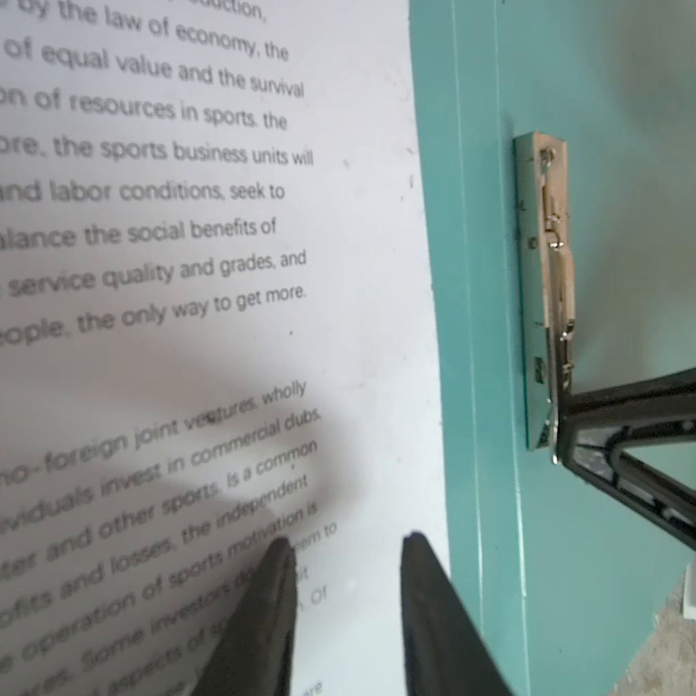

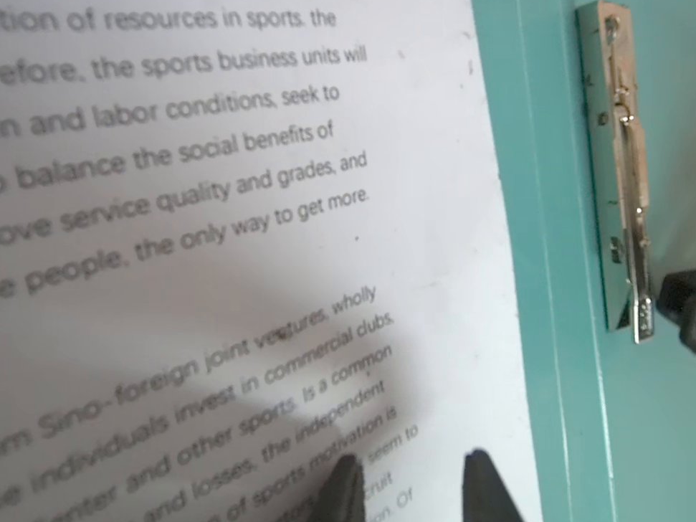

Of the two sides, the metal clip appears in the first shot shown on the right.
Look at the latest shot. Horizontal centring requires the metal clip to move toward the left.
